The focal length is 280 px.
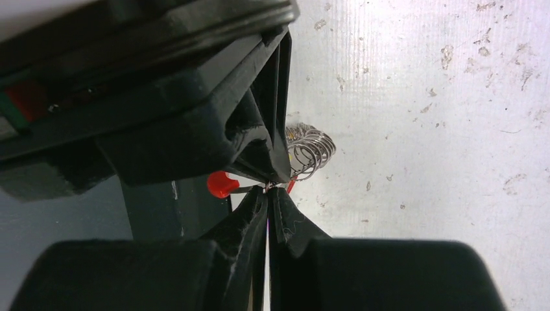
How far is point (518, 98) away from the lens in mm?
266

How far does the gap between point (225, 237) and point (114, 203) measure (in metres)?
0.340

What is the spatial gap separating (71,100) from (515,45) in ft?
1.119

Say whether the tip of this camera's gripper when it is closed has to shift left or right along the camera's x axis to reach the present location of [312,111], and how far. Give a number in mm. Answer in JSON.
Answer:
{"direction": "right", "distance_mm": 44}

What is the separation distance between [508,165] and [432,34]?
0.155 meters

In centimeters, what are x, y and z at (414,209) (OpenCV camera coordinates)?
(15.6, 6.0, 30.9)

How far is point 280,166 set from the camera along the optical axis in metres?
0.139

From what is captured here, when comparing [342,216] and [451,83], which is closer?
[451,83]

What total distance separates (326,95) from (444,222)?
193 mm

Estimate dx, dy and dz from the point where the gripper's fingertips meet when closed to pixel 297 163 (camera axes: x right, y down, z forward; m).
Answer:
(0.029, -0.009, 0.155)

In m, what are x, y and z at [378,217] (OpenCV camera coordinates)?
(0.119, 0.070, 0.317)

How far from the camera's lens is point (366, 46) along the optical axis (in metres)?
0.270

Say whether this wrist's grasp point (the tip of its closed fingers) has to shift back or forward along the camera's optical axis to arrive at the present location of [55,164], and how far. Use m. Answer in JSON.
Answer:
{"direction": "back", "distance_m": 0.095}

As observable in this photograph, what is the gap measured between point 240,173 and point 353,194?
0.223 m

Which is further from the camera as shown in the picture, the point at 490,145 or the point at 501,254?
the point at 501,254

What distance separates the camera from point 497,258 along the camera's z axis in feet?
1.026

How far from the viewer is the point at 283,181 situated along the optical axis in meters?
0.146

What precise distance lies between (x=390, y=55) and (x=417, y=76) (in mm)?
34

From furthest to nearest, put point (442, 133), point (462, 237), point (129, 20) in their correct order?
point (462, 237) > point (442, 133) > point (129, 20)

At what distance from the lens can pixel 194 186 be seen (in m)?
0.335

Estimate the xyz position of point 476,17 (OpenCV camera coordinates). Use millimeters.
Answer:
(184, -125, 252)

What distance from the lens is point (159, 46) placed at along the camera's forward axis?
4.8 centimetres

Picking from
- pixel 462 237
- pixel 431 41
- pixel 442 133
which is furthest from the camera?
pixel 462 237

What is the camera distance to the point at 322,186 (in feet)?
1.033

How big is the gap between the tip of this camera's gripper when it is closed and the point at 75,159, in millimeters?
101

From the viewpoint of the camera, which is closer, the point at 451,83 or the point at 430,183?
the point at 451,83

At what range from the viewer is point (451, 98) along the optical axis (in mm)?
273
